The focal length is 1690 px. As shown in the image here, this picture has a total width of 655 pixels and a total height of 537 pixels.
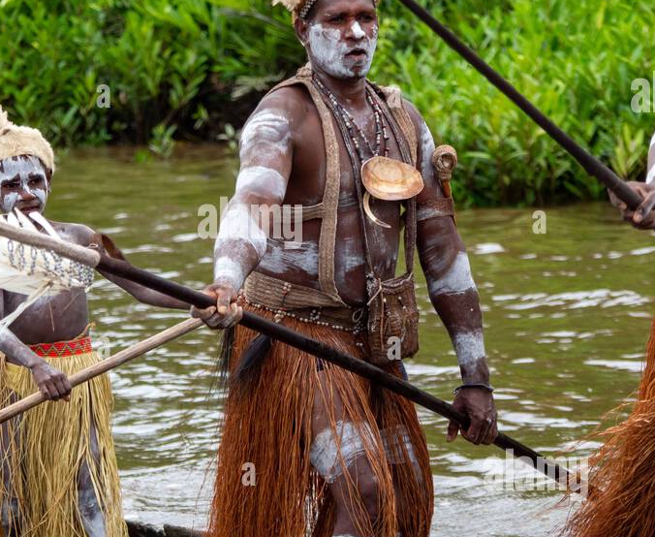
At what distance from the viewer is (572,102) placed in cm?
1065

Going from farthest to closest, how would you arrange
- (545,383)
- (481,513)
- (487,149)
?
(487,149)
(545,383)
(481,513)

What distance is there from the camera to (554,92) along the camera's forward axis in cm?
1064

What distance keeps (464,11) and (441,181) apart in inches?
343

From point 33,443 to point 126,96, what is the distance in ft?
31.4

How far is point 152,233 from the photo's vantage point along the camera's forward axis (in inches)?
415

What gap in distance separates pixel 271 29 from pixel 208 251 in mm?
4307

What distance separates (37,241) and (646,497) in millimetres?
1665

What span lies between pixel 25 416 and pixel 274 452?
100 centimetres

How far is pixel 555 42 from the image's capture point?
1176cm

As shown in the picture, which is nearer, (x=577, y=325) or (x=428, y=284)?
(x=428, y=284)

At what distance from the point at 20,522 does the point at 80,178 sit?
7.92 m

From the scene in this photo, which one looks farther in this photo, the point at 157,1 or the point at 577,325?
the point at 157,1

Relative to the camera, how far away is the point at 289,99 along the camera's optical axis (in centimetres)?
449

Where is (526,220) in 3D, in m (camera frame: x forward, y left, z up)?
(10.33, -1.20, 0.29)

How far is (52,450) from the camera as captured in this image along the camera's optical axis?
5.07m

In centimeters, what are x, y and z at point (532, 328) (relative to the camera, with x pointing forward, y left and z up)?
(804, -97, -28)

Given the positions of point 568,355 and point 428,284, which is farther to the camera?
point 568,355

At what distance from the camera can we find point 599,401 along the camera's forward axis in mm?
6854

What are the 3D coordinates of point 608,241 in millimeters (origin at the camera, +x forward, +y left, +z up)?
(9590, -1577, 150)

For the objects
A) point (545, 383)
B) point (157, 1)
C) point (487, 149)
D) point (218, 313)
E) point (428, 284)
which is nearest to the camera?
point (218, 313)

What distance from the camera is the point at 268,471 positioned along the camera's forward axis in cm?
446

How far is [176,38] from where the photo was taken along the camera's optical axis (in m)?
14.4
